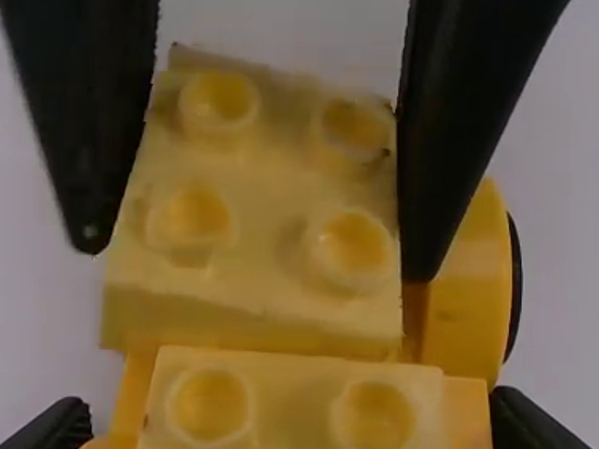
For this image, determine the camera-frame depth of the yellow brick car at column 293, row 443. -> 2.5 inches
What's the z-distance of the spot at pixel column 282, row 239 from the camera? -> 2.8 inches
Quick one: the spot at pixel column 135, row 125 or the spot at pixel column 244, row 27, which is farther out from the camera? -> the spot at pixel column 244, row 27
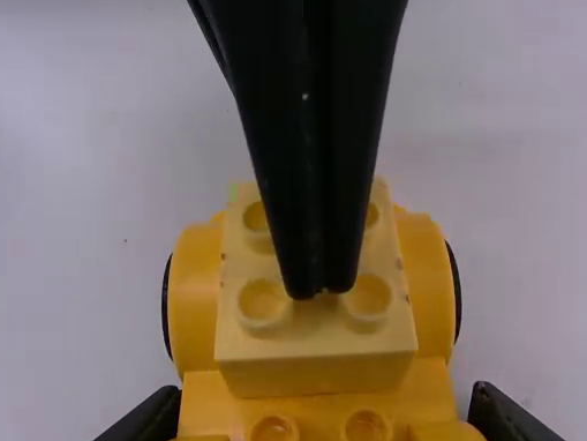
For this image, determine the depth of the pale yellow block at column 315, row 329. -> 2.7 inches
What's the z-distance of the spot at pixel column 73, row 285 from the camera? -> 4.8 inches
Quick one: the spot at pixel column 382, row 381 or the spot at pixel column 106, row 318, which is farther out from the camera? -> the spot at pixel column 106, row 318
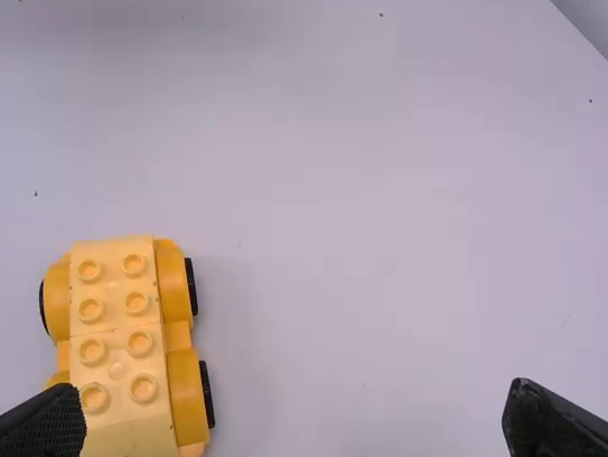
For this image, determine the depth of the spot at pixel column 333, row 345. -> 8.1 inches
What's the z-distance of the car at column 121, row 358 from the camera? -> 5.9 inches
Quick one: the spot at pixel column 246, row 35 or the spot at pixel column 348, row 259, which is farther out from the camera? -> the spot at pixel column 246, row 35
